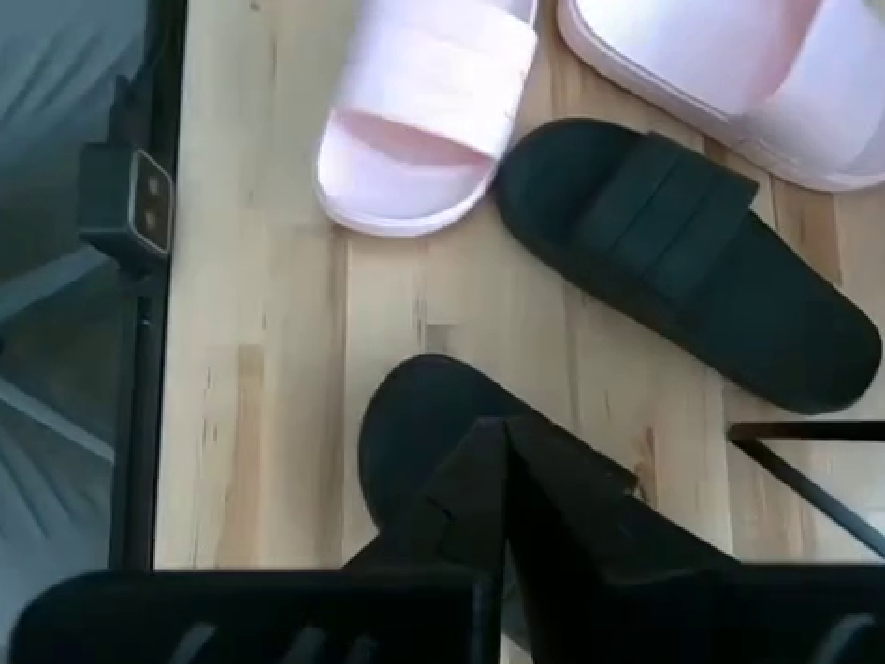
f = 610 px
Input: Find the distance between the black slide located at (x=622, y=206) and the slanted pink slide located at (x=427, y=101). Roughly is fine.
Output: 4 inches
